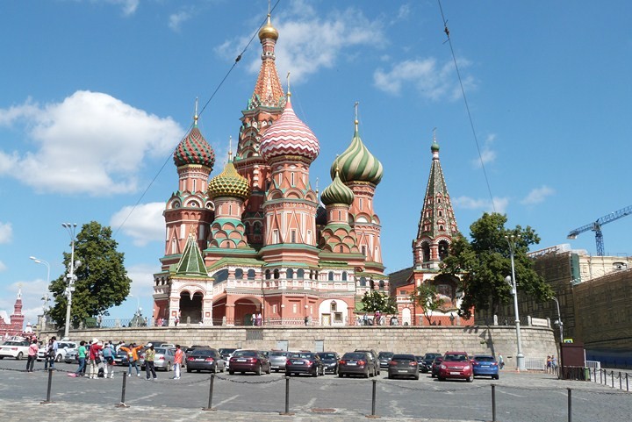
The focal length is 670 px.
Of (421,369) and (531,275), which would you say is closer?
(421,369)

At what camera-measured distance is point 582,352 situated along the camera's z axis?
3097 centimetres

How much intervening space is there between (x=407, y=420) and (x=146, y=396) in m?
7.53

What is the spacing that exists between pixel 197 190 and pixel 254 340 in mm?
20732

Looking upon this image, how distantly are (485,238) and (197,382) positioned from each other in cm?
3312

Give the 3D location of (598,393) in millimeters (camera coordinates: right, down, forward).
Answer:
(8963, 5799, 21188)

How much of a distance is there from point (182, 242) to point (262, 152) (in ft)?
36.3

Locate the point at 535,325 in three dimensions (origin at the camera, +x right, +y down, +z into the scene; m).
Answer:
(15.54, 8.07, 47.16)

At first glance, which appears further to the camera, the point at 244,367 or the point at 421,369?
the point at 421,369

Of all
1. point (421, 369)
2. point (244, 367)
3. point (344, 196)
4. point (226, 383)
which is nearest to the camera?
point (226, 383)

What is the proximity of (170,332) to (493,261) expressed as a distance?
23.3m

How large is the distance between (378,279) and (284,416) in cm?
5122

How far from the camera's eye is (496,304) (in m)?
50.6

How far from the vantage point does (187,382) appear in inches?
935

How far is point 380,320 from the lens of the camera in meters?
49.6

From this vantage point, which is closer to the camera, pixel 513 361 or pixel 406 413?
pixel 406 413

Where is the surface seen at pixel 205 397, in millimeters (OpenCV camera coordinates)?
(-2967, 5036, 17969)

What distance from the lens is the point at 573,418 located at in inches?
589

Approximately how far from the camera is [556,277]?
68188 mm

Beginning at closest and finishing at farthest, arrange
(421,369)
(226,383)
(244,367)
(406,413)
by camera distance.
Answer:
(406,413) < (226,383) < (244,367) < (421,369)

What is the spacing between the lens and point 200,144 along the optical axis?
209 feet

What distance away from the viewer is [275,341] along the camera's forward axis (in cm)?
4650

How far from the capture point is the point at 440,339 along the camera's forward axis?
44906 mm
